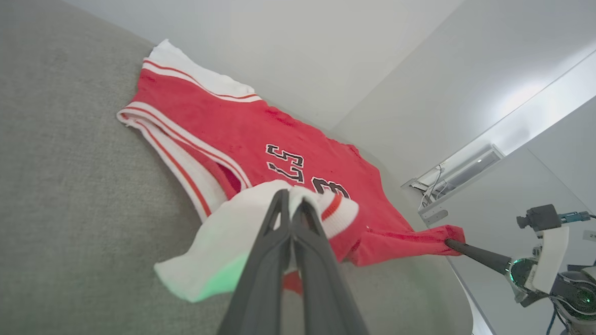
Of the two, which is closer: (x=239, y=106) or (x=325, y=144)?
(x=239, y=106)

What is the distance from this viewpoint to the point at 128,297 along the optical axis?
0.444ft

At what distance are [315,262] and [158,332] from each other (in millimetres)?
126

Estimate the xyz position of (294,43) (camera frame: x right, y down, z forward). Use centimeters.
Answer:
(-0.7, -29.3, 58.7)

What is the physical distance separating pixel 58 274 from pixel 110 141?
104 mm

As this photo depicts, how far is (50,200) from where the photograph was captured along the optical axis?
0.138 m

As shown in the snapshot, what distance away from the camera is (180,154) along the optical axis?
0.210 metres

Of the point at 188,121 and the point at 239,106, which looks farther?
the point at 239,106

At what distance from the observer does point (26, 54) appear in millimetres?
191

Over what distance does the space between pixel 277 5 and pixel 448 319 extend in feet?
2.167

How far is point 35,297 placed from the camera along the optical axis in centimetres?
11.0

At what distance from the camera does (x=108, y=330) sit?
4.77 inches

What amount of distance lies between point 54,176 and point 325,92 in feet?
2.204

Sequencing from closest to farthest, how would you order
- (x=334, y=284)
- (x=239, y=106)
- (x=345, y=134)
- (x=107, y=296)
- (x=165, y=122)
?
(x=334, y=284) → (x=107, y=296) → (x=165, y=122) → (x=239, y=106) → (x=345, y=134)

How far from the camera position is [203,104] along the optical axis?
27.8 cm

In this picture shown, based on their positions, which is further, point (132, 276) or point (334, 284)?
point (132, 276)

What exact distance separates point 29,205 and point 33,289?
0.156 feet

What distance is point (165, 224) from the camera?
0.573 feet

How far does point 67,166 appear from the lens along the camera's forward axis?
0.513ft

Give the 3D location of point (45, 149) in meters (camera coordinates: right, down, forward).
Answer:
(-0.165, -0.012, 0.154)

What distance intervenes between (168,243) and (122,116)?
0.400 feet

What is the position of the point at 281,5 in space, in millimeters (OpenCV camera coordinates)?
(-34, -336, 512)

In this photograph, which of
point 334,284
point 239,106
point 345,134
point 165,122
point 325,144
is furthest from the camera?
point 345,134
